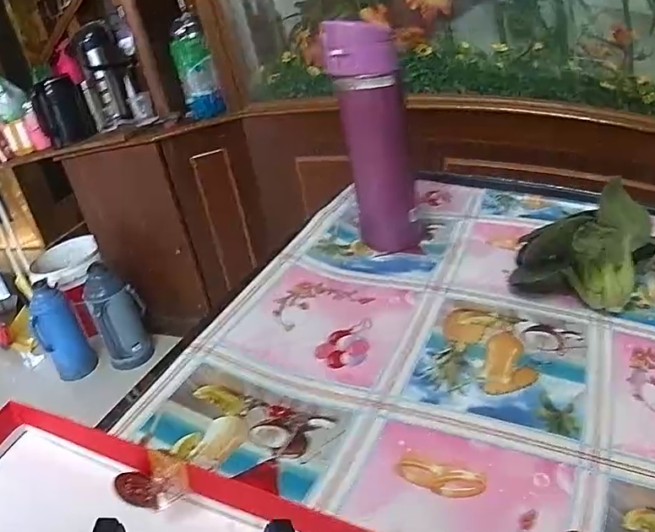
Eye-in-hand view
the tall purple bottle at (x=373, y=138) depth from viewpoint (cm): 46.6
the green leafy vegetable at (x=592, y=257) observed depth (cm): 36.6
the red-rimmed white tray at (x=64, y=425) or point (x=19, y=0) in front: red-rimmed white tray at (x=64, y=425)
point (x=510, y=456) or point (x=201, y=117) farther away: point (x=201, y=117)
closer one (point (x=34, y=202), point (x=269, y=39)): point (x=269, y=39)
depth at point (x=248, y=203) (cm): 154.6
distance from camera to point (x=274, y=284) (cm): 45.8
